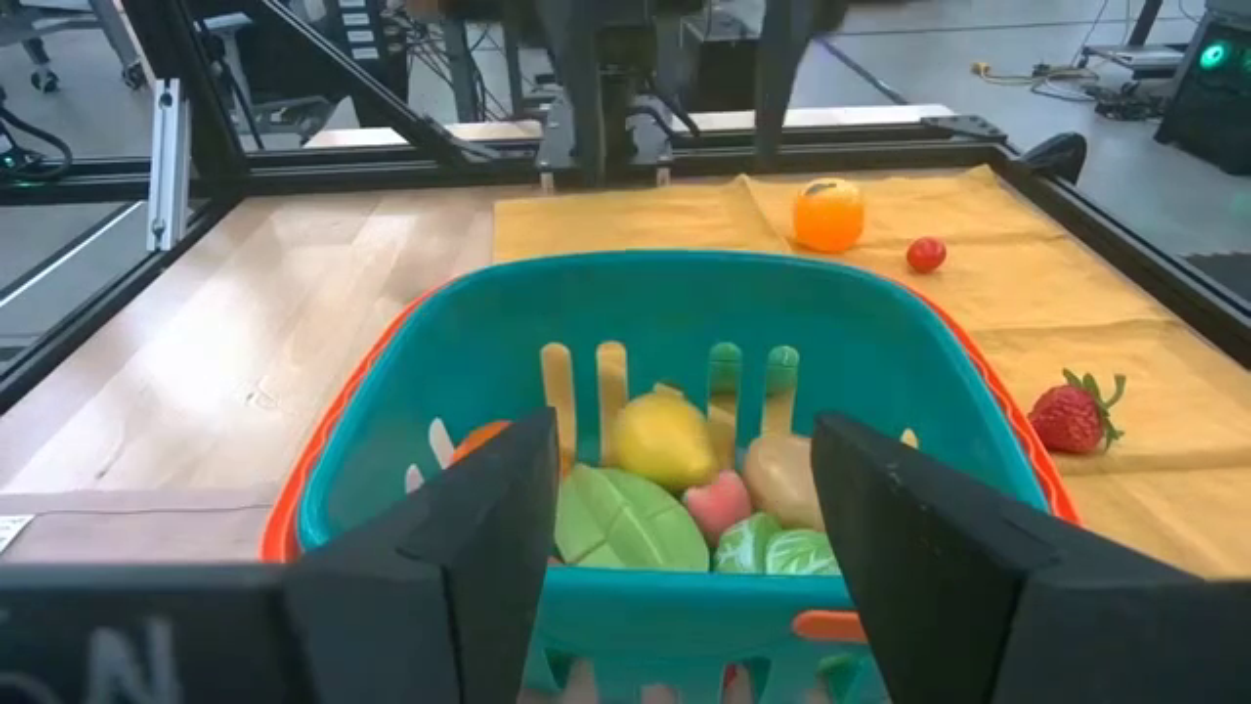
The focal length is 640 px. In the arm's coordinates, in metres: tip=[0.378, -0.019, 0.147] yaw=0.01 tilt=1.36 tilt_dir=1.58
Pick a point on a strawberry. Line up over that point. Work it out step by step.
Strawberry: pixel (1072, 415)
Where the gripper would land: below the image
Gap right in the image: about 0.205 m
Gap up in the image: about 0.162 m
Image right, in the arm's axes = (cos(yaw), sin(yaw)) = (cos(0.01), sin(0.01)) = (1.000, 0.010)
Image up, in the arm's axes = (-sin(yaw), cos(yaw)) = (-0.010, 1.000)
Move = gap right * image right + gap up * image up = 0.205 * (1.000, 0.010) + 0.162 * (-0.010, 1.000) = (0.203, 0.164) m
Goal = tip + move = (0.378, -0.019) + (0.203, 0.164) = (0.581, 0.145) m
Distance to move = sqrt(0.203^2 + 0.164^2) = 0.261 m
Lined up before moving (within 0.02 m)? 0.261 >= 0.02, so no
